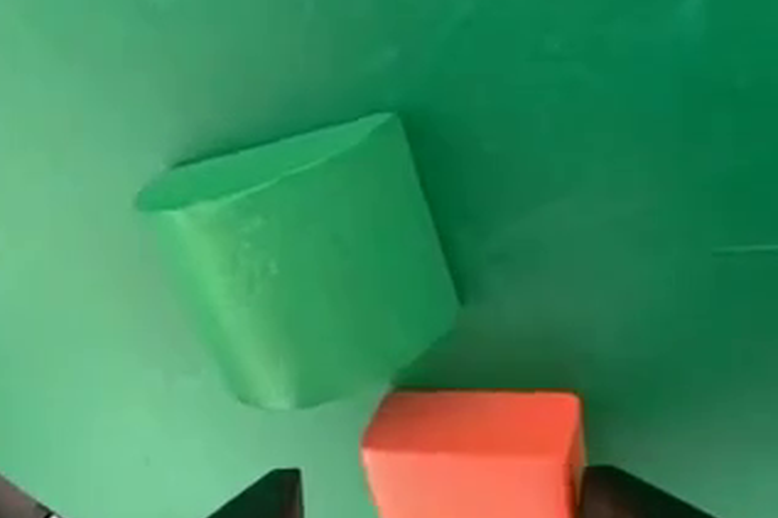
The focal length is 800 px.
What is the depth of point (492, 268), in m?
0.10
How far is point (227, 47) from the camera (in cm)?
9.4
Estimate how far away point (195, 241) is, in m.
0.09
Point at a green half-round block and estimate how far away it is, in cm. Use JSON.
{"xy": [305, 259], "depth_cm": 8.5}
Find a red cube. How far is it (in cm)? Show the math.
Pixel: (479, 499)
Endpoints: (374, 500), (575, 500)
Size in pixels = 575 − 374 = 201 px
True size ≈ 2.8 cm
Depth = focal length × true size / size in pixels = 800 × 2.8 / 201 = 11.1 cm
